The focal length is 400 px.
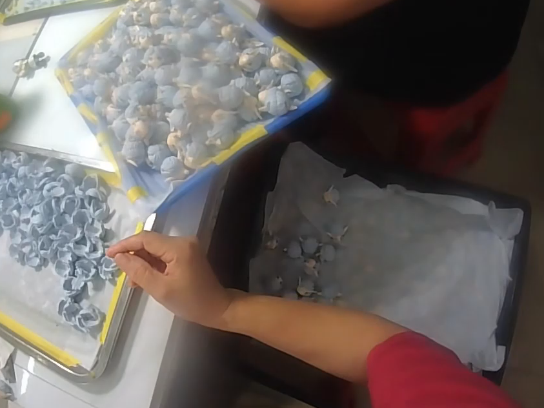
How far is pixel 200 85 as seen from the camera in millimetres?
416

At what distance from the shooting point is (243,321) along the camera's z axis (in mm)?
372

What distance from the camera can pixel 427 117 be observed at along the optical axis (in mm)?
782

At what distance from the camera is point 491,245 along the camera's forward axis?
23.39 inches

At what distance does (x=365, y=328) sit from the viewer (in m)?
0.392

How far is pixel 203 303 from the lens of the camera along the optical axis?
0.361 m

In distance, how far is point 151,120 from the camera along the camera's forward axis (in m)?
0.435
